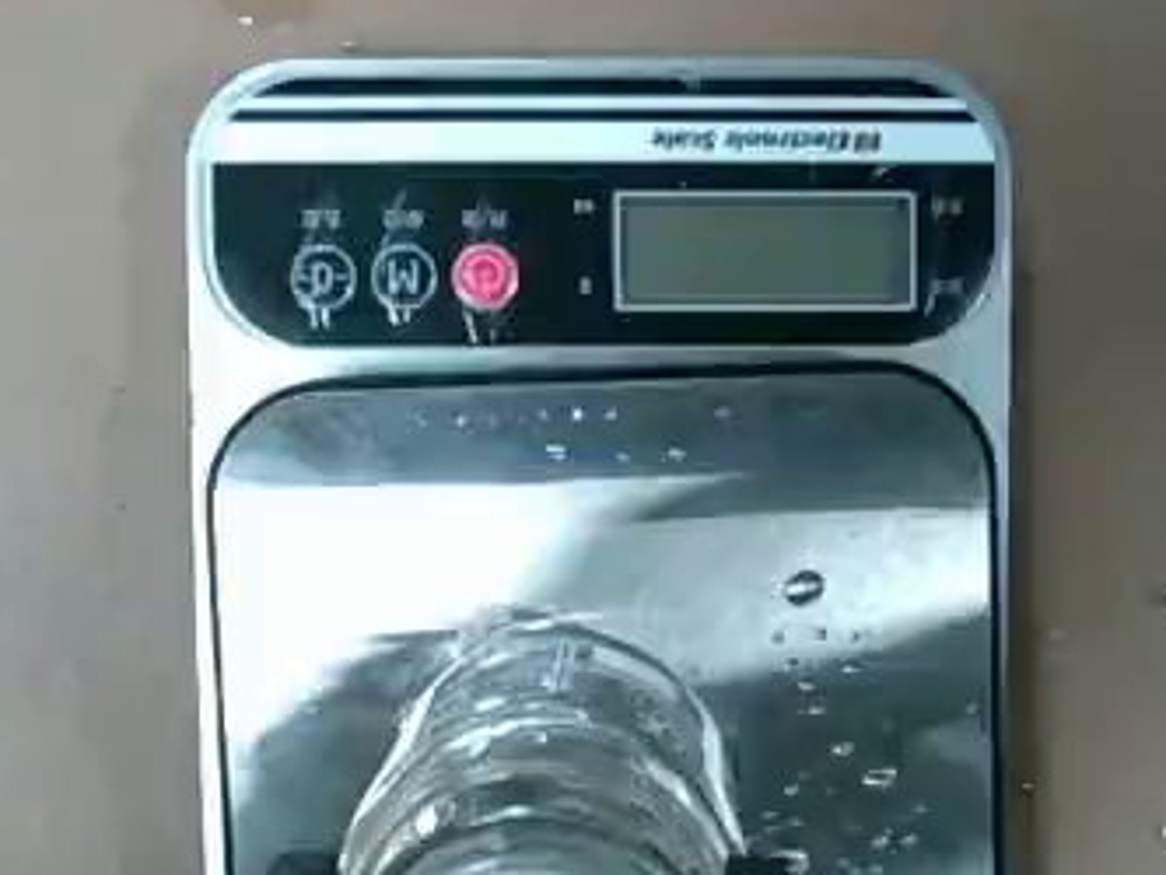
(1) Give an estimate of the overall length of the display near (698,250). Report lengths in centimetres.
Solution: 5.3 centimetres
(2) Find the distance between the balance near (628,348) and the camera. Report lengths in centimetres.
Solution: 24.3 centimetres
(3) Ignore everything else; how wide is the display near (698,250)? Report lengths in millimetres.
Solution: 21 millimetres
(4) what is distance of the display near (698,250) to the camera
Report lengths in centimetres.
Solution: 24.3 centimetres
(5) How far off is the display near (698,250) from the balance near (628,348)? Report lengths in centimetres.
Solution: 2.2 centimetres
